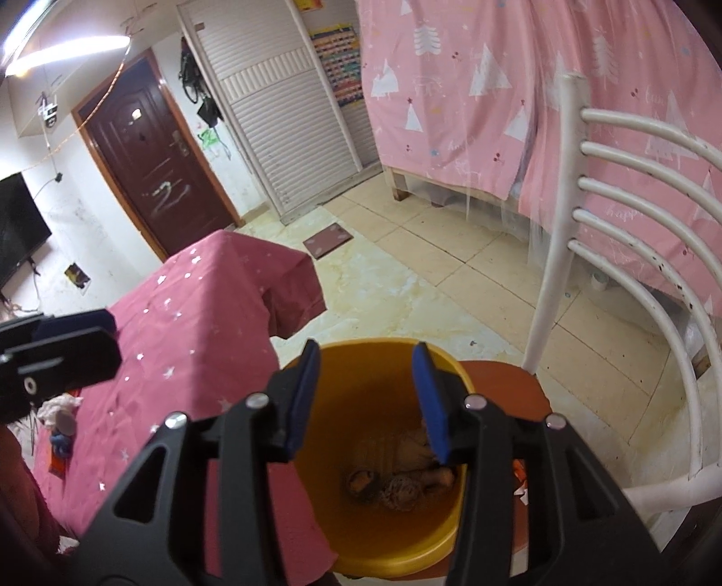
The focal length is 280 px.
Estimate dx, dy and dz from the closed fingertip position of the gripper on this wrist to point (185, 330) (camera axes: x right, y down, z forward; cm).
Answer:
(-16.1, 0.4, 7.7)

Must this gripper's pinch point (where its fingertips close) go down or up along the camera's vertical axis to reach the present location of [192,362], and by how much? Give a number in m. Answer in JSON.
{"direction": "down", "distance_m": 0.023}

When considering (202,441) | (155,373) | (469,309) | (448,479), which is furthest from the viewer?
(469,309)

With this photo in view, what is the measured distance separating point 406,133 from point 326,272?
850 mm

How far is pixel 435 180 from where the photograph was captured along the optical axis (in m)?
1.293

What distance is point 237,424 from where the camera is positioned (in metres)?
0.065

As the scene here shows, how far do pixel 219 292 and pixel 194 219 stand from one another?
2483 mm

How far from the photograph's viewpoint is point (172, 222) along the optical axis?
6.775 feet

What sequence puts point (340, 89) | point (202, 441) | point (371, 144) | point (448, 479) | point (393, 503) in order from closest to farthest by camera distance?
point (202, 441), point (448, 479), point (393, 503), point (340, 89), point (371, 144)

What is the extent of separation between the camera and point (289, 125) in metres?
1.672

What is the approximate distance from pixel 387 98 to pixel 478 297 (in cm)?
108.9

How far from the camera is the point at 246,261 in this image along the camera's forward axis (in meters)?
0.364

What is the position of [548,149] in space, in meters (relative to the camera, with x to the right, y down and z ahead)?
(0.634, -0.467, 0.725)

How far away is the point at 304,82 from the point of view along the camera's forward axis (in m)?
1.546

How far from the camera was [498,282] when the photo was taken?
1060mm

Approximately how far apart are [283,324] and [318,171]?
176.1 centimetres

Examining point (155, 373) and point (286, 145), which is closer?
point (155, 373)

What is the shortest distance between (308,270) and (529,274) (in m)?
0.961

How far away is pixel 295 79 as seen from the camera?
1.505 meters

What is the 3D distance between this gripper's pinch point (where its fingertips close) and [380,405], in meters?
0.256

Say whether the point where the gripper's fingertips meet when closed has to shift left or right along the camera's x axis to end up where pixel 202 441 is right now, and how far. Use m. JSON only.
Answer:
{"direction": "left", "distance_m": 0.050}

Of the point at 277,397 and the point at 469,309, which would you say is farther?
the point at 469,309

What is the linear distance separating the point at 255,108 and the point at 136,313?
69.90 inches

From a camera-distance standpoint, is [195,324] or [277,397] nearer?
[277,397]

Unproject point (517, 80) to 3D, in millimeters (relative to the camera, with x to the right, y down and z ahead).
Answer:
(548, -741, 688)

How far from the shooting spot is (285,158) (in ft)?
5.867

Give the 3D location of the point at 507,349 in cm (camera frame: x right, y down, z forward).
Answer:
(49.0, 22.6, 85.3)
